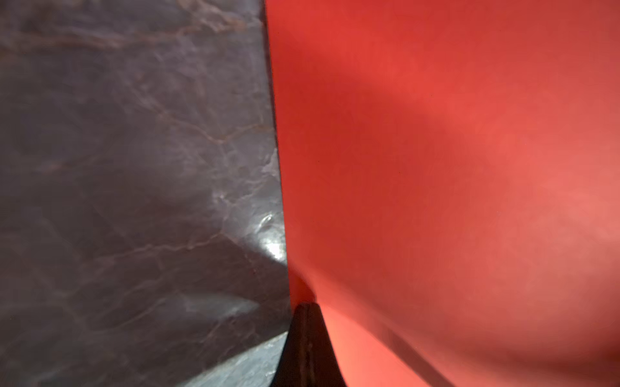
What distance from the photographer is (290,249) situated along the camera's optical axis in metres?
0.083

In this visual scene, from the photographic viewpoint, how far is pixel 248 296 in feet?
0.266

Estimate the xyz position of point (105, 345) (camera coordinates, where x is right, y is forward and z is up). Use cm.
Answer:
(-5.8, 6.2, -4.1)

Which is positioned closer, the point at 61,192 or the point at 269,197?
the point at 61,192

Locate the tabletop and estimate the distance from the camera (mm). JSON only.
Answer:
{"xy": [134, 167], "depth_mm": 55}

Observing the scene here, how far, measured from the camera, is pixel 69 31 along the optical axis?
4.4 cm

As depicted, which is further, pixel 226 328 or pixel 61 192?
pixel 226 328

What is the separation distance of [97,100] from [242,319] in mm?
76

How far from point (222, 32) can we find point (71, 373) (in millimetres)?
97

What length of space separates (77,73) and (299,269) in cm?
8.0

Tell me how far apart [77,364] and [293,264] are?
66mm

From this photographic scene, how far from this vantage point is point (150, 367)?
0.071 m

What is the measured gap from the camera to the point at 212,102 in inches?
2.32

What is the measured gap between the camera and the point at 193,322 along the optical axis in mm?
73

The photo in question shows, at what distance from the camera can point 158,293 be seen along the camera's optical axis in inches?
2.58

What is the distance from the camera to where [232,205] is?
0.069m

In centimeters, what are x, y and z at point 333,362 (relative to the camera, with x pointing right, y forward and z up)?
(0.8, 6.4, -4.7)
